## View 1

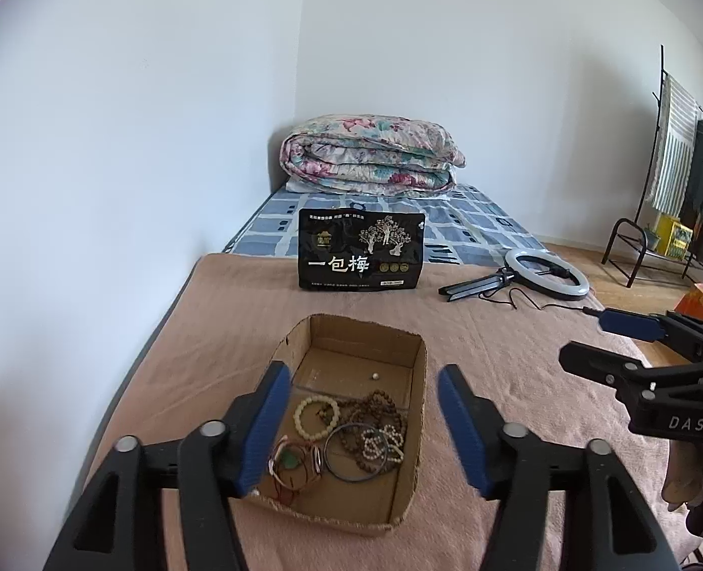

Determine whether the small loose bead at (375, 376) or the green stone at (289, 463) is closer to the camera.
the green stone
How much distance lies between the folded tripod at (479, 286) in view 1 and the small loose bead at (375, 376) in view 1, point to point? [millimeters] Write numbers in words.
three hundred thirty millimetres
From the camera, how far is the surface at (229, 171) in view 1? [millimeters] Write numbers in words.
seven hundred forty-one millimetres
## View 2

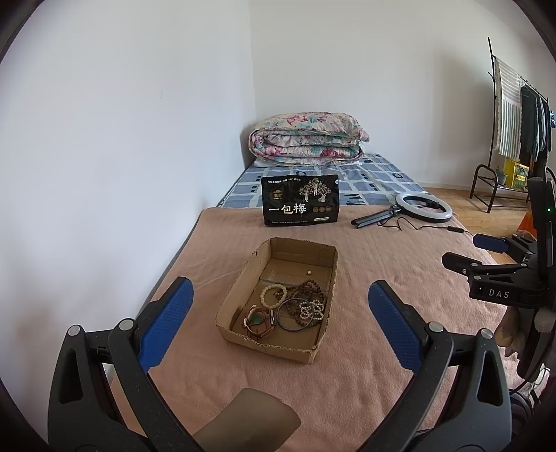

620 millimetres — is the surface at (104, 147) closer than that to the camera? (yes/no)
yes
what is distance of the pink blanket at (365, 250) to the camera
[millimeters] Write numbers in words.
five hundred twenty-eight millimetres
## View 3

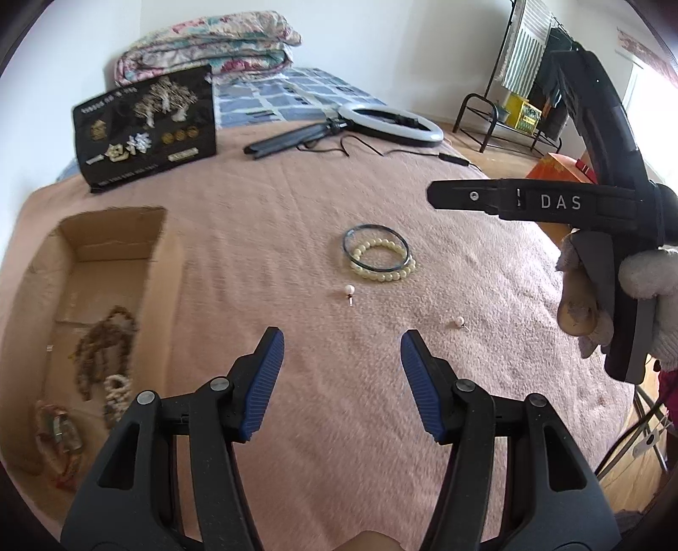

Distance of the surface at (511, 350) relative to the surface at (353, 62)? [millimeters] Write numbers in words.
one thousand seven hundred one millimetres
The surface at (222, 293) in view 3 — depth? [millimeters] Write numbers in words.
two hundred four millimetres
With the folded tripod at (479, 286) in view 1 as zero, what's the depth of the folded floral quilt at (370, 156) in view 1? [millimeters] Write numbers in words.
five hundred thirty millimetres
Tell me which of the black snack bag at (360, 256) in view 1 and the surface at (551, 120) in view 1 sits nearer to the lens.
the black snack bag at (360, 256) in view 1
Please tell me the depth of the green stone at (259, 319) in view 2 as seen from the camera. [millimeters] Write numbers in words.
three hundred fifty-nine millimetres
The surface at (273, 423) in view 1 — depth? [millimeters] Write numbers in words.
ninety-four millimetres
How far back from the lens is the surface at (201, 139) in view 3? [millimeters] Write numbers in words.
three hundred seventeen millimetres
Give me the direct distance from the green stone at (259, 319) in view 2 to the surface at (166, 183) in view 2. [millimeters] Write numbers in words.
four hundred seventeen millimetres
